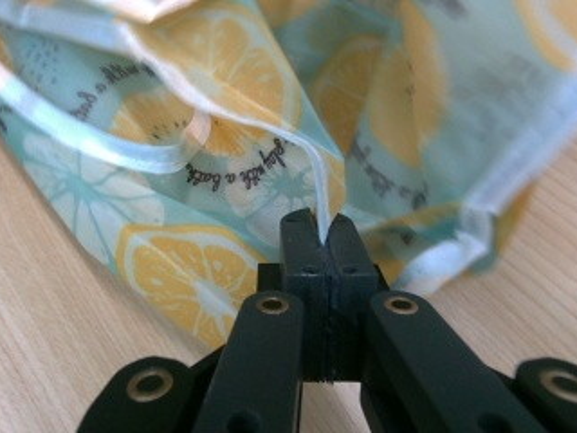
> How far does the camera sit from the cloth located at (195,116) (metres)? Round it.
0.11 metres
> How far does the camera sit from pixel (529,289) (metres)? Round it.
0.12 metres
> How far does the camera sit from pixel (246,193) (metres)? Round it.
0.11 metres
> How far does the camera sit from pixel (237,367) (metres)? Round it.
0.06 metres
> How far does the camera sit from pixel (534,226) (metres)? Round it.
0.13 metres
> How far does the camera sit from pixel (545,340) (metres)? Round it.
0.12 metres
